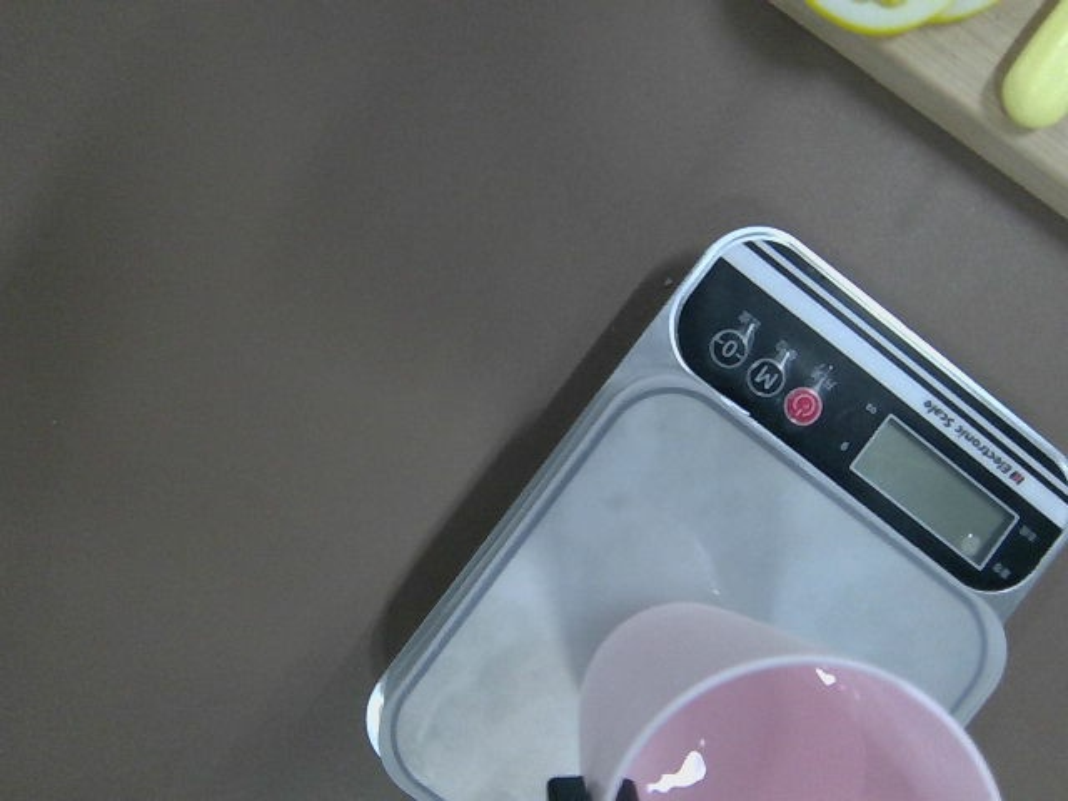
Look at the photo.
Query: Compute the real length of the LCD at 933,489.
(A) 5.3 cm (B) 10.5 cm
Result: A
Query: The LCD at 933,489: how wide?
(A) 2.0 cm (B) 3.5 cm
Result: A
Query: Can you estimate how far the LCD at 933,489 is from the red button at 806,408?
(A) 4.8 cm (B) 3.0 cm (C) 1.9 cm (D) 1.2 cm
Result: A
